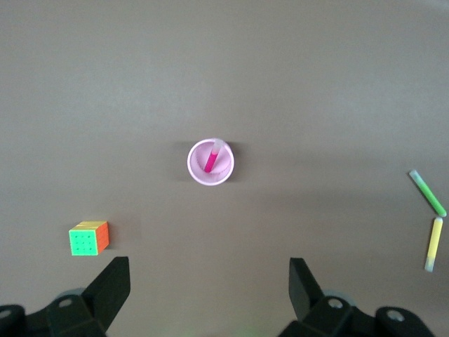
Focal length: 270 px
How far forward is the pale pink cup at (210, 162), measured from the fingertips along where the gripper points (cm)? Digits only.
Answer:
41.3
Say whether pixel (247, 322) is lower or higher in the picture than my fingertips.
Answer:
lower
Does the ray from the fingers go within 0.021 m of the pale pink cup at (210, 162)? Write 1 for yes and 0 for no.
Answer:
0
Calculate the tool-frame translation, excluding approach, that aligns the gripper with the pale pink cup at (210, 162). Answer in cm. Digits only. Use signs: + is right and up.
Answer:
(-2.5, 4.5)
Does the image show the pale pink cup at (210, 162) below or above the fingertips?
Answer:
above
